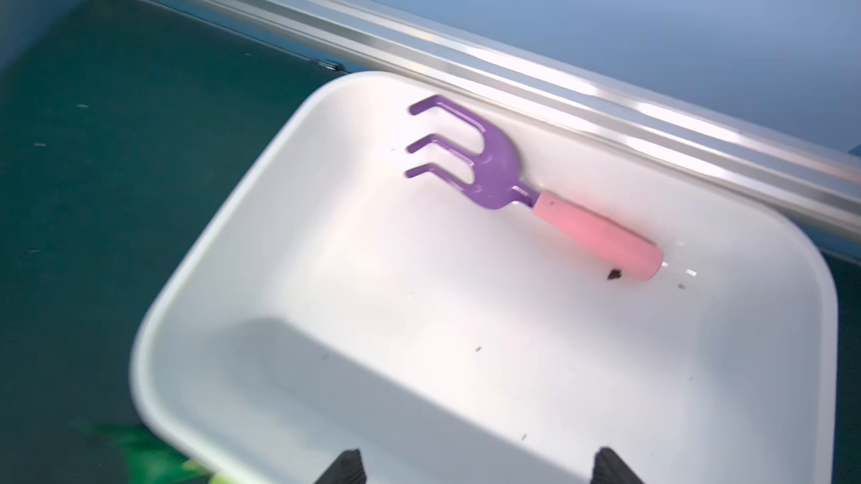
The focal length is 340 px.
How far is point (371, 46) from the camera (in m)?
0.28
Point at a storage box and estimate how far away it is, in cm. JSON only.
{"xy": [431, 321], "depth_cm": 26.0}
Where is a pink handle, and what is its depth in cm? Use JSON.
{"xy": [599, 239], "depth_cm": 24.9}
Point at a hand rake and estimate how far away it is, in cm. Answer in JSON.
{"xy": [499, 171], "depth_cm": 25.5}
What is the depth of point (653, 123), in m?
0.24
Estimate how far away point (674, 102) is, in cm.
23.0
